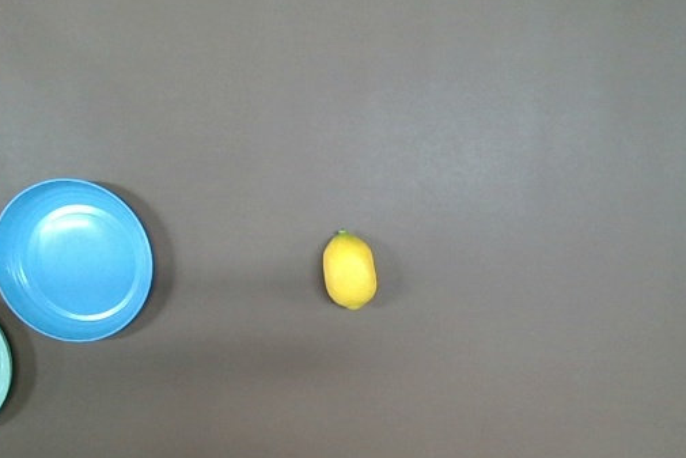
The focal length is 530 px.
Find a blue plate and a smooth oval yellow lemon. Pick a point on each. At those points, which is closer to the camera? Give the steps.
Blue plate: pixel (69, 252), depth ≈ 63.8 cm
Smooth oval yellow lemon: pixel (347, 258), depth ≈ 58.0 cm
Depths: 58.0 < 63.8
Answer: smooth oval yellow lemon
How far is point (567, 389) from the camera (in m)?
0.656
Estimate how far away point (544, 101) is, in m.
0.605
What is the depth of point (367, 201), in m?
0.629
